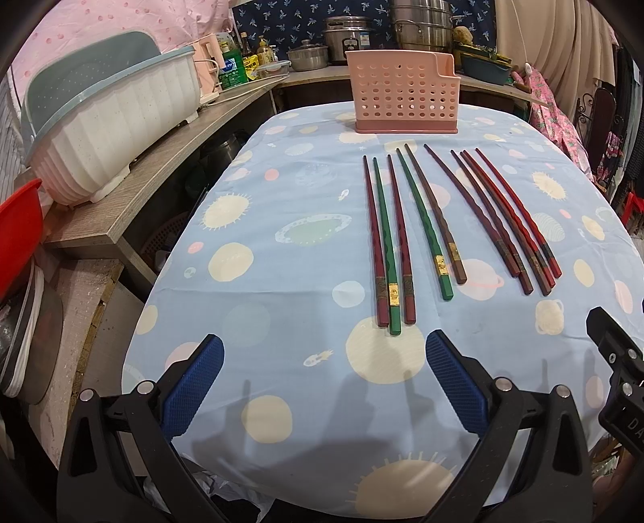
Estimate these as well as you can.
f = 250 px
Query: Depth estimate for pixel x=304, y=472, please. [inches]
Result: 4
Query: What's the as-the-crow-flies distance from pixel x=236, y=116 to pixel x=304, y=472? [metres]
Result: 0.93
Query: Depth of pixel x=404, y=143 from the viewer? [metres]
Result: 0.32
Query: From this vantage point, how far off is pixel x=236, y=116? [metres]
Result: 0.72
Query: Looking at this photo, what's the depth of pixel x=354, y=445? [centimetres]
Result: 12
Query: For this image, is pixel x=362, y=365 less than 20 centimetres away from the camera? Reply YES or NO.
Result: YES.
